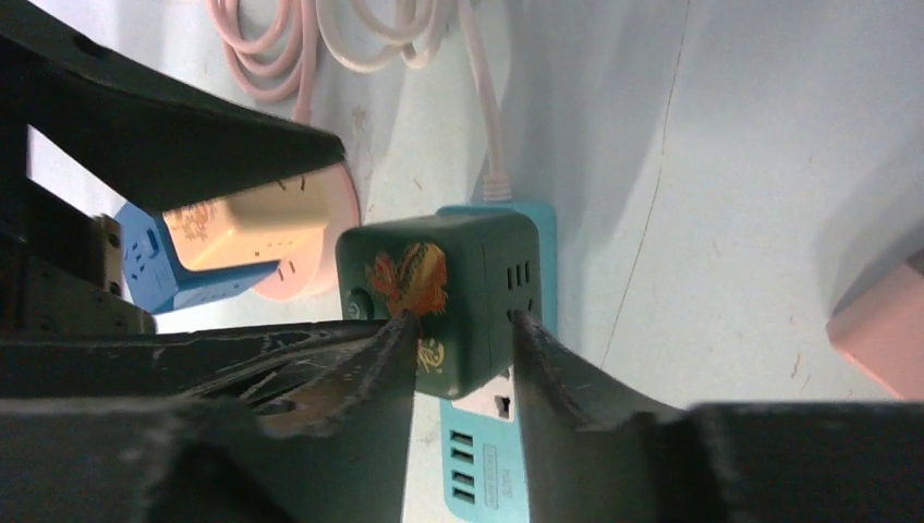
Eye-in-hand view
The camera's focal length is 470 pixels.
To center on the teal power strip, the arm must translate right.
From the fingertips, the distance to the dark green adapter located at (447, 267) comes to 0.8 inches.
